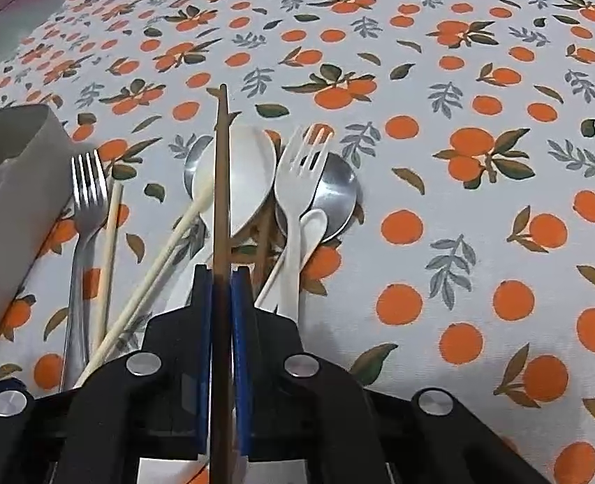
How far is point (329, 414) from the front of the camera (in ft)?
0.238

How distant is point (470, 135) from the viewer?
24.0 cm

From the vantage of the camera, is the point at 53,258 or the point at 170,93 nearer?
the point at 53,258

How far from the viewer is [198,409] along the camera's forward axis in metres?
0.075

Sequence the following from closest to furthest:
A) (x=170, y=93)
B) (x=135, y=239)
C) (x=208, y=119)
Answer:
(x=135, y=239) → (x=208, y=119) → (x=170, y=93)

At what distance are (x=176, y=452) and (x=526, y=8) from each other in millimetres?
417

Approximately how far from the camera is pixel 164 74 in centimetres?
34.3

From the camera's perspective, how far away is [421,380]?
16.9 cm

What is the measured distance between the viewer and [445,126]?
0.813ft

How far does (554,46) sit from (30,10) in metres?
0.846

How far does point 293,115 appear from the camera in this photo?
27.7 centimetres

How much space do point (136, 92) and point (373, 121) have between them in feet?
0.678

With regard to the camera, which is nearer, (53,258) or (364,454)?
(364,454)

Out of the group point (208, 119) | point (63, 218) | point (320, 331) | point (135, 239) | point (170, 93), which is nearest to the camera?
point (320, 331)

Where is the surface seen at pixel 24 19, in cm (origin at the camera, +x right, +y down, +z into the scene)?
(-48.7, -39.6, 58.6)

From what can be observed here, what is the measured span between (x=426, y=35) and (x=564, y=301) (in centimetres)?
23.3

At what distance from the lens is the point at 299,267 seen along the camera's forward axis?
201 millimetres

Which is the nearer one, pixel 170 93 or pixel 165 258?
pixel 165 258

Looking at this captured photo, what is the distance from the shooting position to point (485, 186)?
0.714 feet

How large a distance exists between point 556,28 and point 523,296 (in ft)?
0.836

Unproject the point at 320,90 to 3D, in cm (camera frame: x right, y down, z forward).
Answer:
(1.8, -10.5, 28.8)

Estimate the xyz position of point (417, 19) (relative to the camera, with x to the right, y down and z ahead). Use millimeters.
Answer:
(110, -182, 322)

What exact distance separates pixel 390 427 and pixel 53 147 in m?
0.264
